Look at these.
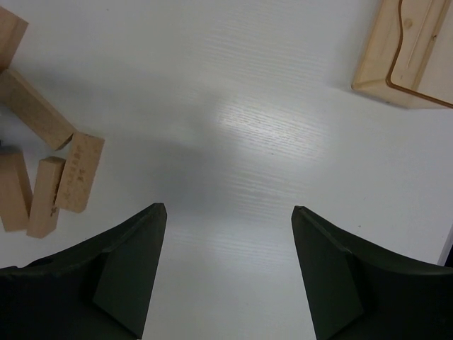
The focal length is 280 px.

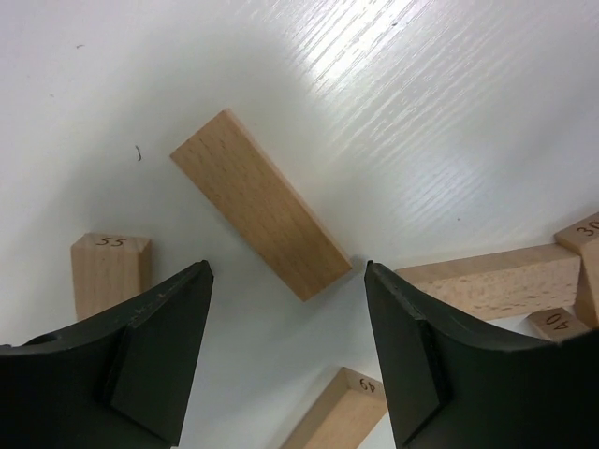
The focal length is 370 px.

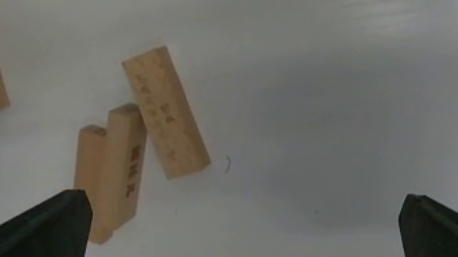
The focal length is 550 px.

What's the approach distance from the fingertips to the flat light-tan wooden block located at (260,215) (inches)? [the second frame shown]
0.3 in
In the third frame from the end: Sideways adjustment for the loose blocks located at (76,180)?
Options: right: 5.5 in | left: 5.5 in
left: 5.5 in
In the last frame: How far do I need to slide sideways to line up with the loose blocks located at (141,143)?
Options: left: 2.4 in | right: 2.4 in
left: 2.4 in
